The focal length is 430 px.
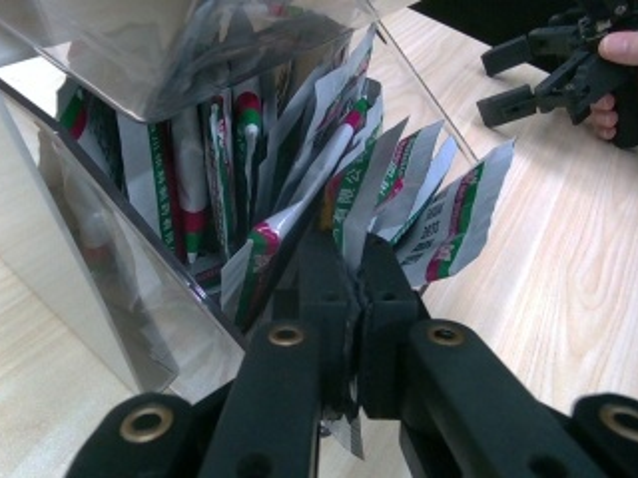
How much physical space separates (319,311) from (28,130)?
75 millimetres

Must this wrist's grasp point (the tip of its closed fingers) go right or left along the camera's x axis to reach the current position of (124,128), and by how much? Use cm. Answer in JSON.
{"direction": "left", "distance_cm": 5.3}

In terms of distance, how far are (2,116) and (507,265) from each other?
25.5 centimetres

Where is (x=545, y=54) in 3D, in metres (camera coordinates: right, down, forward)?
(0.205, -0.168, 0.400)

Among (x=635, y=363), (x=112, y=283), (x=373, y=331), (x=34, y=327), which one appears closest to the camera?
(x=373, y=331)

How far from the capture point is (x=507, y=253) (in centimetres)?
27.1

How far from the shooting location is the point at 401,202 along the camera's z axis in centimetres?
15.0

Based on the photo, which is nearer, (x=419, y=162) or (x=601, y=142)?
(x=419, y=162)

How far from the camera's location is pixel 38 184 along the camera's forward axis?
0.321 ft

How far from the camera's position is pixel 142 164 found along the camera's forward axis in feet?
0.380

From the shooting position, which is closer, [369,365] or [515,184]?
[369,365]

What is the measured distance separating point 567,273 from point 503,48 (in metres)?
0.250

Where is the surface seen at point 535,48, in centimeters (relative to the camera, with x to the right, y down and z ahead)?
(19.7, -17.4, 40.2)

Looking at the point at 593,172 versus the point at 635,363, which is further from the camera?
the point at 593,172

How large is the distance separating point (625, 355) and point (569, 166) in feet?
0.558

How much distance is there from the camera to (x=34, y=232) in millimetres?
124

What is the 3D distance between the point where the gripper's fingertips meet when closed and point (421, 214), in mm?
55

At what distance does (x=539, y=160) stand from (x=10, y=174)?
35.5 centimetres

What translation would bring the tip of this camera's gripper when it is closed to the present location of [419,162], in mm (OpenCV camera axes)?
(31, -35, 43)

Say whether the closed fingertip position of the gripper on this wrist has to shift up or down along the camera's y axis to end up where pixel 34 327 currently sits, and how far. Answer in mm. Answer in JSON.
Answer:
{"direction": "down", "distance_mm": 30}

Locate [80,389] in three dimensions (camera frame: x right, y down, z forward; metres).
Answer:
(-0.095, 0.060, 0.168)

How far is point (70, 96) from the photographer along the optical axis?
93 millimetres

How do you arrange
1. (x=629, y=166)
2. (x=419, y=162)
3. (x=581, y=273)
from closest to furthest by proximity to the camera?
1. (x=419, y=162)
2. (x=581, y=273)
3. (x=629, y=166)

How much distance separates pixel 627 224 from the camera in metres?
0.320

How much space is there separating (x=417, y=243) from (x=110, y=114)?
9.9cm

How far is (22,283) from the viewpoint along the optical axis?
0.189 metres

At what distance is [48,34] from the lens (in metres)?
0.076
